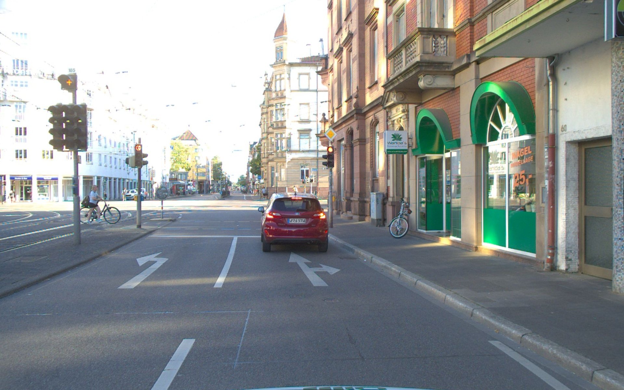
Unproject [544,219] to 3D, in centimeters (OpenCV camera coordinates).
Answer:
(426, 50, 983)

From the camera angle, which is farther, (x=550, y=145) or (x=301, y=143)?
(x=301, y=143)

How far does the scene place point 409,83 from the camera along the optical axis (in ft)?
49.1

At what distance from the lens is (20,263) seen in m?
10.3

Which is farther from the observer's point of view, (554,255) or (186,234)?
(186,234)

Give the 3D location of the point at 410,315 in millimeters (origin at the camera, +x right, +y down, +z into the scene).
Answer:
(1177, 1480, 6596)

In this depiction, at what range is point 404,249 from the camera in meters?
12.9

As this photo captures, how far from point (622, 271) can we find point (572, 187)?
2.19m

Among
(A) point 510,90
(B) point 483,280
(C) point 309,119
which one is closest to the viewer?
(B) point 483,280

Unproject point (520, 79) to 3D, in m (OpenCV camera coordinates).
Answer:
(4.14, -2.18, 10.68)

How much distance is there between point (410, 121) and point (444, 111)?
9.38ft

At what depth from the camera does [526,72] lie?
10364mm

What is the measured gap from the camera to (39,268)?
31.5 ft

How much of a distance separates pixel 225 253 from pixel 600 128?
8493 millimetres

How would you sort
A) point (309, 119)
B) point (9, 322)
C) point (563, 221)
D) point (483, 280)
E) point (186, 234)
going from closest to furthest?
point (9, 322) < point (483, 280) < point (563, 221) < point (186, 234) < point (309, 119)

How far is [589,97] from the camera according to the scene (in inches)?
340

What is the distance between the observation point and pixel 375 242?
580 inches

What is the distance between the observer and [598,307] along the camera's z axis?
6.49 metres

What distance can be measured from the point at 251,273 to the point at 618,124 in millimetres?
6428

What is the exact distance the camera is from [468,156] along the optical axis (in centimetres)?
1272

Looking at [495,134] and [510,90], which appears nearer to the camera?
[510,90]

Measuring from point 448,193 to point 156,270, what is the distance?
9.17 meters

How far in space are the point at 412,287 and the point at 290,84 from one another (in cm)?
6488
